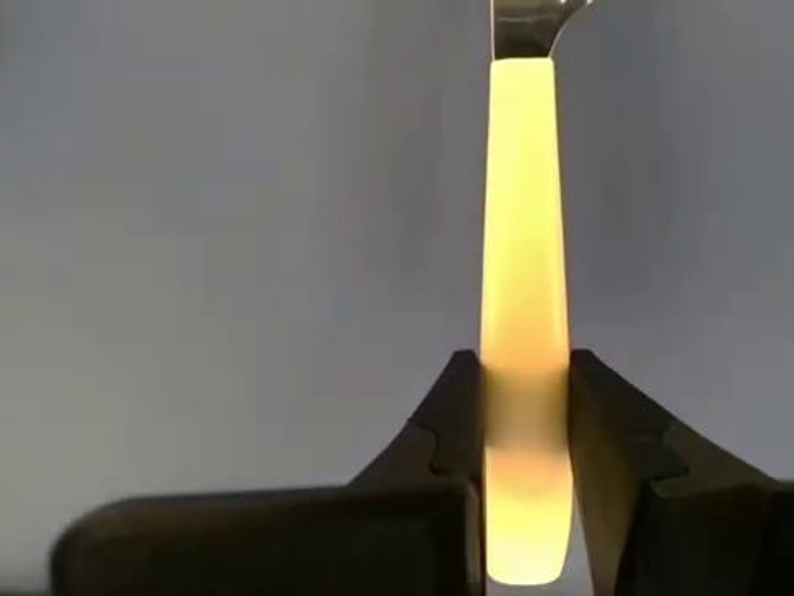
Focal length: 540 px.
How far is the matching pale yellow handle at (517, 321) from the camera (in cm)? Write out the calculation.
Physical size ≈ 1.5 cm
Opposite edges: (481, 322), (565, 320)
Size in the image = √((565 − 481)² + (322 − 320)²) = 84 px
Distance from the camera = focal length × physical size / size in the image = 540 × 1.5 / 84 = 9.6 cm
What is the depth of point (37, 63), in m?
0.110
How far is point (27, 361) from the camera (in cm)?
14.9
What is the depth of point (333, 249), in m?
0.124
